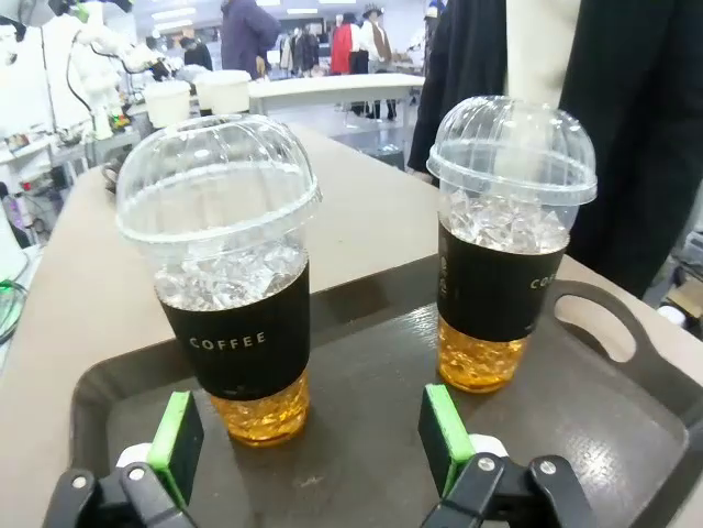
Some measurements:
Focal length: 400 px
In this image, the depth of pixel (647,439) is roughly 19.9 centimeters.
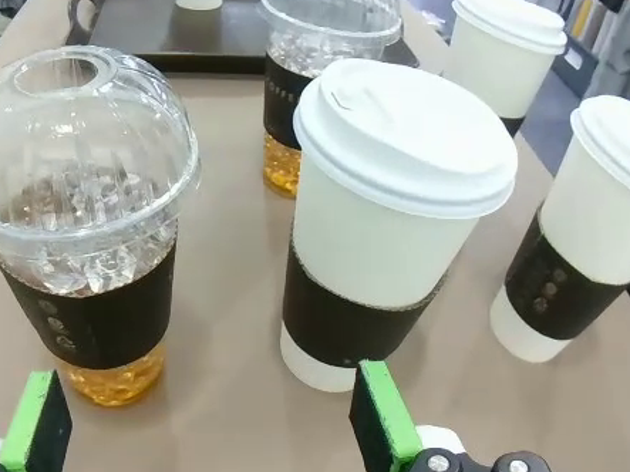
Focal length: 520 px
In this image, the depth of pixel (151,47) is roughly 52.3 centimeters.
